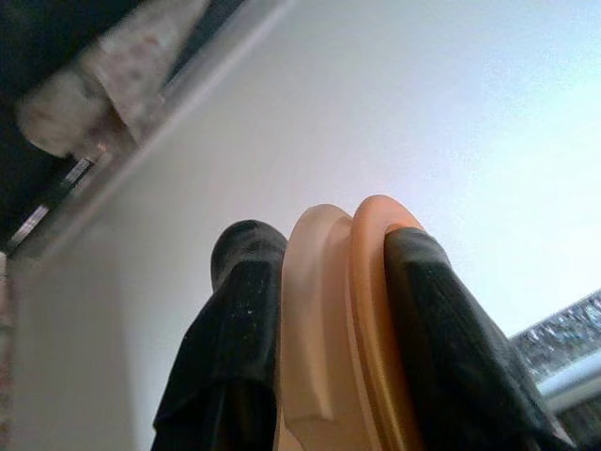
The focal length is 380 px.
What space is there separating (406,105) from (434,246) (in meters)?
0.454

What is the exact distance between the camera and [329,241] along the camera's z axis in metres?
0.083

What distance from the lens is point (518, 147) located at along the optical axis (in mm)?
402

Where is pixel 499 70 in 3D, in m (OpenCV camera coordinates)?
(0.226, -0.179, 0.440)

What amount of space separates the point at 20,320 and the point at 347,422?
1.096m

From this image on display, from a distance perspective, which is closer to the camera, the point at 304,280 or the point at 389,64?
the point at 304,280

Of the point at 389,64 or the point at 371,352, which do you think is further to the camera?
the point at 389,64

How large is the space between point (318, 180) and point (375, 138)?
0.095m

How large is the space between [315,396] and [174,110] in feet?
2.471

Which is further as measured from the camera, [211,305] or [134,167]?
[134,167]

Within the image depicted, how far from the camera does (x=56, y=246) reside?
35.45 inches

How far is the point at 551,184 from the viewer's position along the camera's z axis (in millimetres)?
373

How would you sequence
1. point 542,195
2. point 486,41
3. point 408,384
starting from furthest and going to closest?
1. point 486,41
2. point 542,195
3. point 408,384

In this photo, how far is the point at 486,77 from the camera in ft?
1.461

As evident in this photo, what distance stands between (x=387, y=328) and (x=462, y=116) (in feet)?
1.454

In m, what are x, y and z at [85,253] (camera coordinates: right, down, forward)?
(-0.483, 0.061, 0.838)

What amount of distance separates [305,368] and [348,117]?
0.508m

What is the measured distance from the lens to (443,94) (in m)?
0.469

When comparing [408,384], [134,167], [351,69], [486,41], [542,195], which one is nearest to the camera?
[408,384]

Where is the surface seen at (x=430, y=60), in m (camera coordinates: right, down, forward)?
(0.164, -0.214, 0.493)

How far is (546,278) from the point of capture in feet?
1.142

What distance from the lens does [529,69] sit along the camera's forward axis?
42.1 centimetres

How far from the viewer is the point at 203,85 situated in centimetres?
70.9
